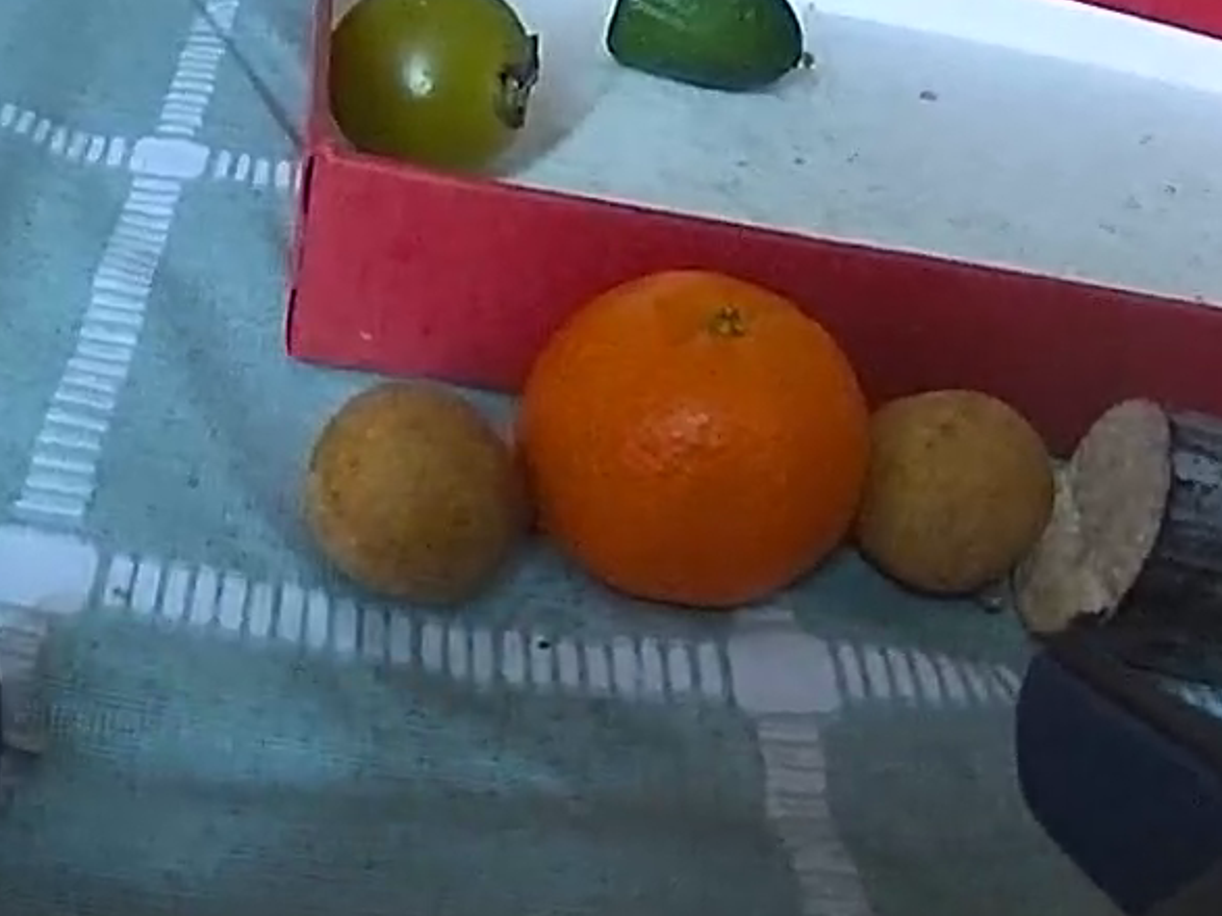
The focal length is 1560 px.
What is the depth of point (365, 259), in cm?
20.9
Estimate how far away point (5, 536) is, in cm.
17.7
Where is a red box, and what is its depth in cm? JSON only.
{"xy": [1031, 173], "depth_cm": 33.0}
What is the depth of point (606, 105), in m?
0.311
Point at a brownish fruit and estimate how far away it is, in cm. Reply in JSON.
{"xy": [419, 494], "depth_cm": 17.4}
